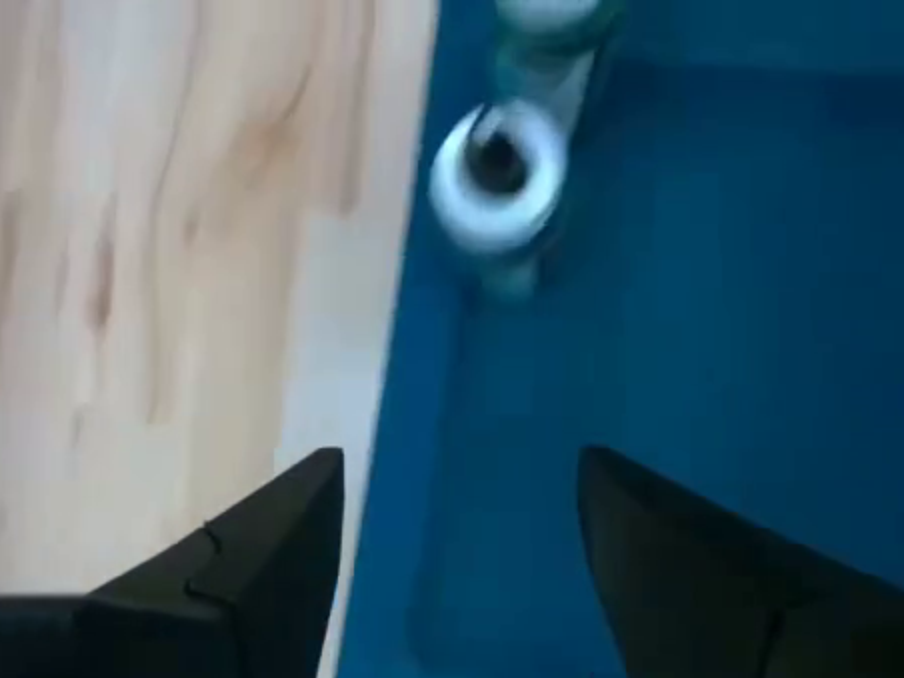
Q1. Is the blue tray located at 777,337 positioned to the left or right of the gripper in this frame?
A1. Right

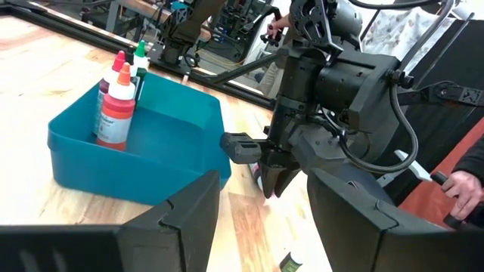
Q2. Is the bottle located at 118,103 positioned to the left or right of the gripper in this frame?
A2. Left

